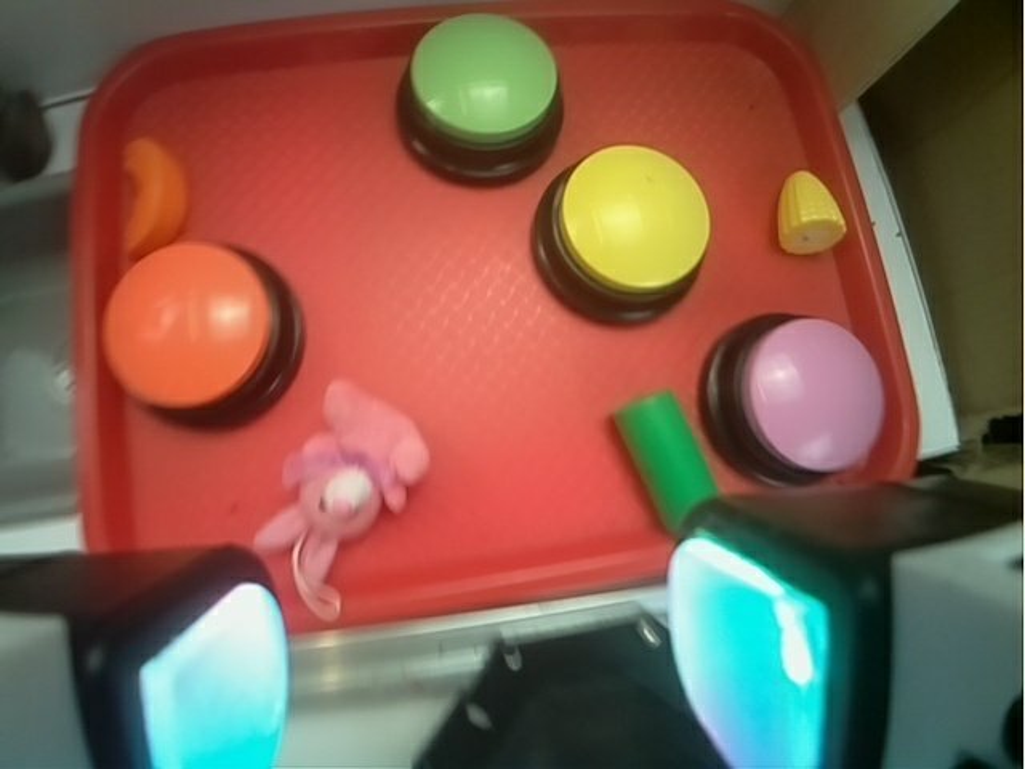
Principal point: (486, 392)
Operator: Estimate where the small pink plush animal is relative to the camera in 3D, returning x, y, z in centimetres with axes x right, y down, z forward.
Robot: (-5.8, 3.2, 22.2)
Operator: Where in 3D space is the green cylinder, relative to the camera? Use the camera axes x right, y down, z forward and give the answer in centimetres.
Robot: (7.7, 1.5, 24.4)
